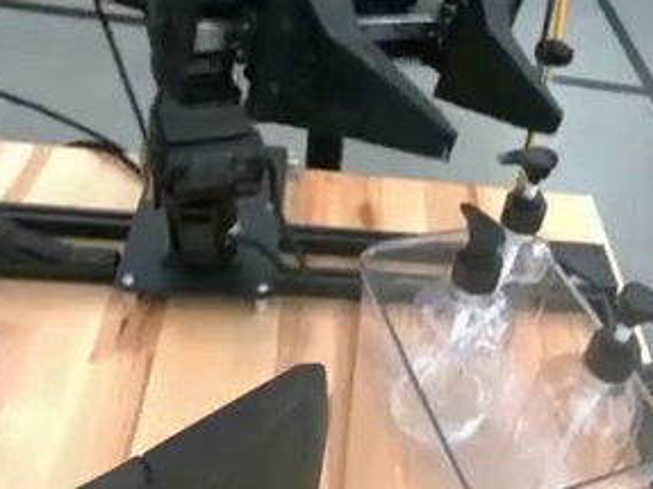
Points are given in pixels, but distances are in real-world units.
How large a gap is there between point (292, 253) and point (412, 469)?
0.233 metres

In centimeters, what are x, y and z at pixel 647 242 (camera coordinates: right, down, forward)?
(96.6, -0.8, 209.7)

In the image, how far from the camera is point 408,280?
0.571 m

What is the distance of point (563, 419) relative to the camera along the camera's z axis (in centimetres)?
50.4

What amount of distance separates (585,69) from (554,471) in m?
2.660

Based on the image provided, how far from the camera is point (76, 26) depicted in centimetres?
273.3

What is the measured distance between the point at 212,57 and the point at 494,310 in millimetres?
289

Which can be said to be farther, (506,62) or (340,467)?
(340,467)

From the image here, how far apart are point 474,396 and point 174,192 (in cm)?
27.6

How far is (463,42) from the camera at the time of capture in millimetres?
328

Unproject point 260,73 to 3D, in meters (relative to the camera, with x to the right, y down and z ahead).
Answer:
(-0.022, -0.061, 0.275)

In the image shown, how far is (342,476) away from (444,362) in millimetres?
111

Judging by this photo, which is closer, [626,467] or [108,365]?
[626,467]

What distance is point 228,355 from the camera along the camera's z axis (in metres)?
0.612

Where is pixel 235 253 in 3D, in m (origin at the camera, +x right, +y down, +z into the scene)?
(-0.073, 0.008, 0.653)

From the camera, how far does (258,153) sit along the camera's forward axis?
23.19 inches

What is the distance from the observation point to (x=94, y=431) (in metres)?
0.555

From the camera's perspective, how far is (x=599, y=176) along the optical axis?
2.335 meters

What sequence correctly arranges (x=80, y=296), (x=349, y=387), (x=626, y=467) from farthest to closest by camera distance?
1. (x=80, y=296)
2. (x=349, y=387)
3. (x=626, y=467)

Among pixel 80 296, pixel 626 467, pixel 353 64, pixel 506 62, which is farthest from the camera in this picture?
pixel 80 296

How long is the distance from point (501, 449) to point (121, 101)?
208.8 centimetres

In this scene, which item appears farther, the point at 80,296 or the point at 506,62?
the point at 80,296

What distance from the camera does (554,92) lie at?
272.7cm
